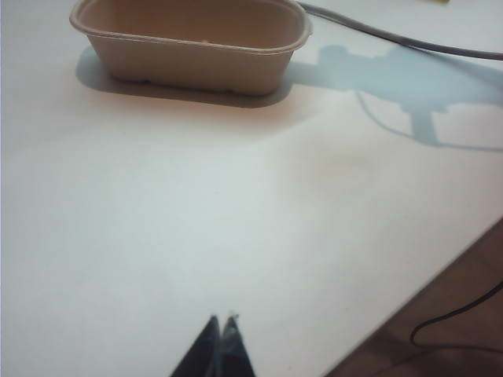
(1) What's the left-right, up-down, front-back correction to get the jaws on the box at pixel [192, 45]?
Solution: Left: 0.041 m / up: 0.045 m / forward: 0.215 m.
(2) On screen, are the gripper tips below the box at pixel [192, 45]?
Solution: Yes.
